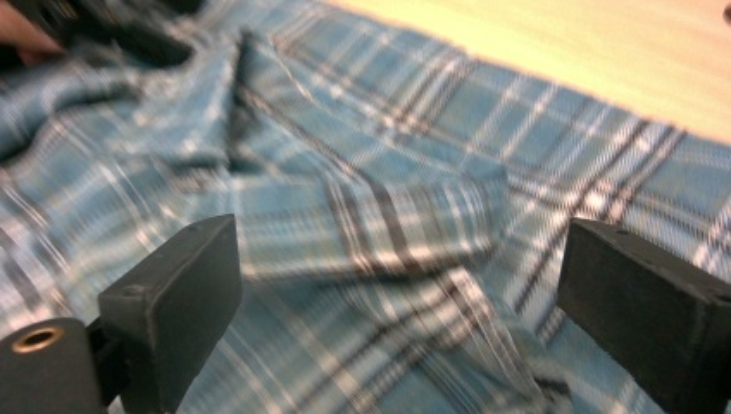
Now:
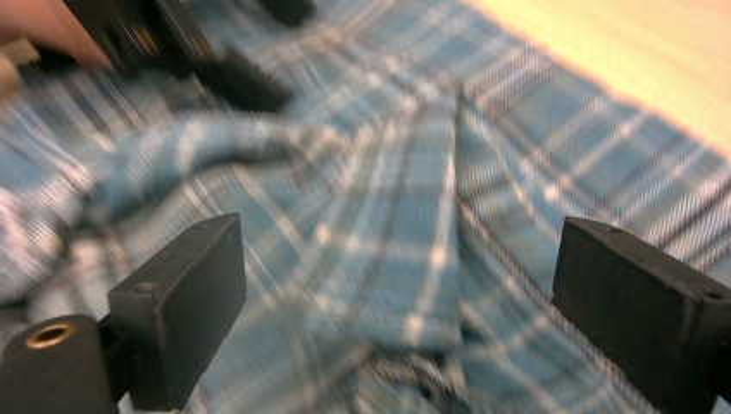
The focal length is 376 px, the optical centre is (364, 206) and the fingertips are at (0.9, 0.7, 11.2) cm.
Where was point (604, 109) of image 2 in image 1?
[368, 29]
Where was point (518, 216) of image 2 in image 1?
[299, 103]
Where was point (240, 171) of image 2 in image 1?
[101, 107]
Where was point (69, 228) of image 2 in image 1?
out of view
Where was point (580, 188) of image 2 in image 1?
[356, 84]
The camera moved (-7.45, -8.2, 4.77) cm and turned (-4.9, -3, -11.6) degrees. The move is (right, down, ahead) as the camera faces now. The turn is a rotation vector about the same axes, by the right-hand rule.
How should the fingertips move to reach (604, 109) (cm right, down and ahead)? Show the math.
In image 1: (368, 29)
Lens distortion: small
Without the rotation = (368, 29) rotated by (4.9, 3, 11.6) degrees = (429, -6)
Disparity in x = 429 - 604 = -175 px
Pixels from centre = 429 - 364 = 65 px
Depth = (focal length * move right - pixels from centre * move ahead) / disparity = (376 * (-7.45) - 65 * 4.77) / (-175) = (-2801.2 - 310.05) / (-175) = -3111.25 / (-175) = 17.8 cm
Right of the camera = (x - centre x) * depth / focal length = (604 - 364) * 17.8 / 376 = 11.4 cm
Down from the camera = (y - centre y) * depth / focal length = (109 - 206) * 17.8 / 376 = -4.6 cm
From the fingertips = (right, down, depth) - fingertips = (11.4, -4.6, 17.8) - (0.9, 0.7, 11.2) = (10.5, -5.3, 6.6) cm
Would the fingertips close on that exact spot? no
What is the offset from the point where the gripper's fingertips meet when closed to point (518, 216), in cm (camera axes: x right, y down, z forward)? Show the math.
In image 1: (299, 103)
Lens distortion: small
Without the rotation = (299, 103) rotated by (4.9, 3, 11.6) degrees = (343, 59)
Disparity in x = 343 - 518 = -175 px
Pixels from centre = 343 - 364 = -21 px
Depth = (focal length * move right - pixels from centre * move ahead) / disparity = (376 * (-7.45) - (-21) * 4.77) / (-175) = (-2801.2 - (-100.17)) / (-175) = -2701.03 / (-175) = 15.4 cm
Right of the camera = (x - centre x) * depth / focal length = (518 - 364) * 15.4 / 376 = 6.3 cm
Down from the camera = (y - centre y) * depth / focal length = (216 - 206) * 15.4 / 376 = 0.4 cm
From the fingertips = (right, down, depth) - fingertips = (6.3, 0.4, 15.4) - (0.9, 0.7, 11.2) = (5.4, -0.3, 4.2) cm
Would the fingertips close on that exact spot? no
